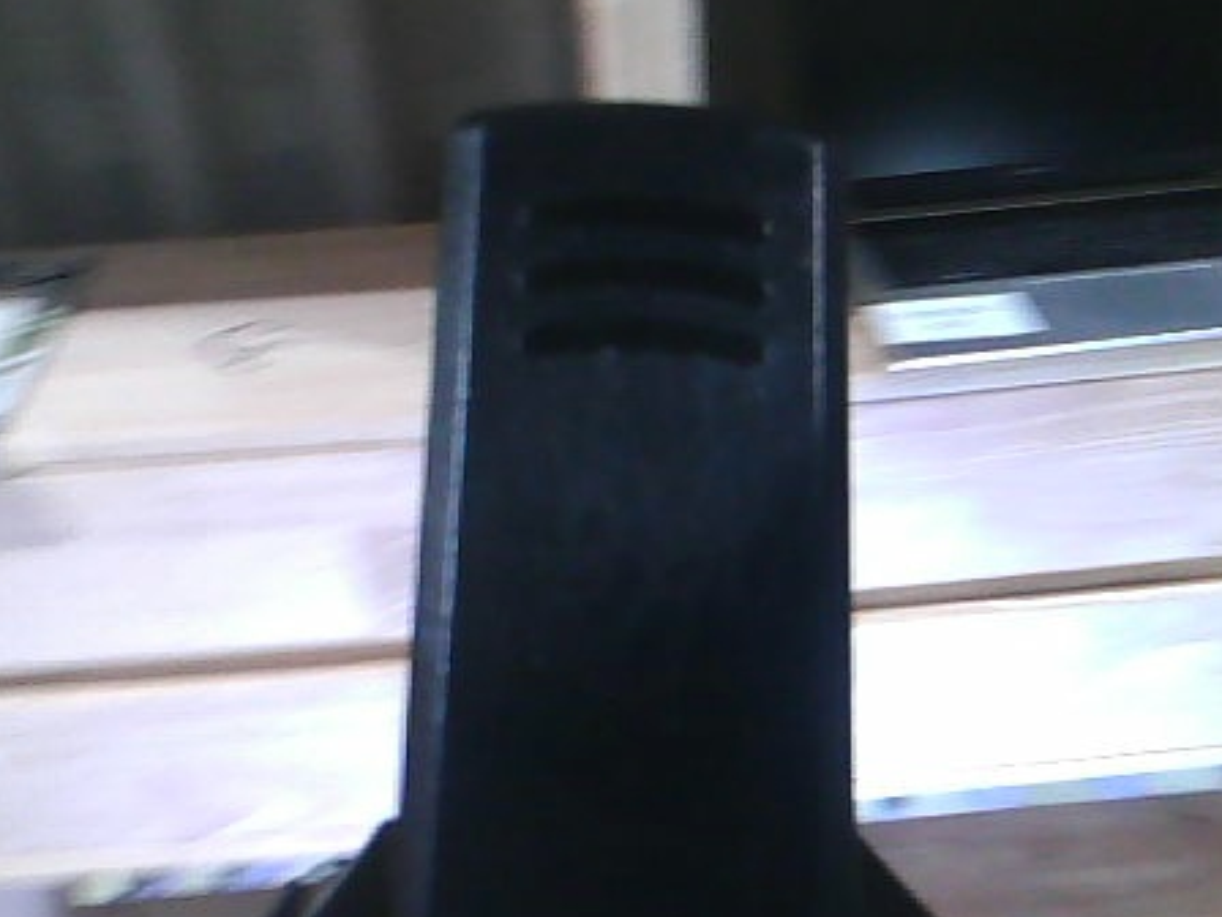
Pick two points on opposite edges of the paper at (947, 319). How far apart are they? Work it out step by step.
True size: about 9.6 cm
Endpoints: (875, 326), (1041, 311)
Apparent size = sqrt((1041 - 875)^2 + (326 - 311)^2) = 167 px
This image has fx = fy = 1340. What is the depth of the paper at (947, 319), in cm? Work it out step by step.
Distance = focal length * true size / apparent size = 1340 * 9.6 / 167 = 77.0 cm
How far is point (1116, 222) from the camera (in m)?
0.868
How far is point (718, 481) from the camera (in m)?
0.096
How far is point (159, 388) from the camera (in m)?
0.760
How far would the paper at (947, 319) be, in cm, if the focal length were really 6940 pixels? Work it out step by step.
Distance = focal length * true size / apparent size = 6940 * 9.6 / 167 = 398.9 cm
